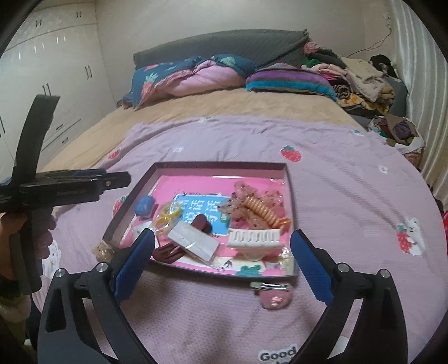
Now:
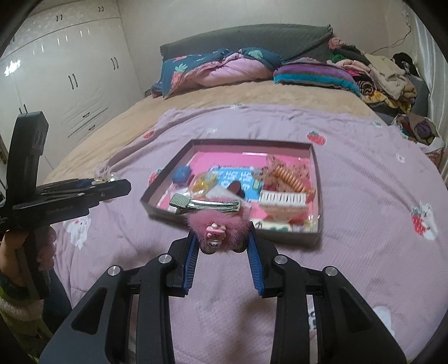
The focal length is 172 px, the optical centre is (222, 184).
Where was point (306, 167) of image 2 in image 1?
[280, 192]
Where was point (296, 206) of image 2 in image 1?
[268, 245]
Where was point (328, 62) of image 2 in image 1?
[302, 66]
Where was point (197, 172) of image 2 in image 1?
[161, 202]
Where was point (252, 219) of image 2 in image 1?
[220, 258]
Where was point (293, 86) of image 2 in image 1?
[266, 93]
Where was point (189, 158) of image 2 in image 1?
[153, 184]
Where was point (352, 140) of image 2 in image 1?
[330, 153]
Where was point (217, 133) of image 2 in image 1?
[183, 153]
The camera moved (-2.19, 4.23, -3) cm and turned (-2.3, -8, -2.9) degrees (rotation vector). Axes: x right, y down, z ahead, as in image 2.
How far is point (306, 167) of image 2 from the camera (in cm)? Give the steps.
In image 1: (280, 192)
Lens distortion: too large to triangulate
Depth by eye ≈ 28.4 cm
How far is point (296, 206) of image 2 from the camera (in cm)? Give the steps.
In image 1: (268, 245)
Lens distortion: too large to triangulate
Depth by eye ≈ 22.7 cm
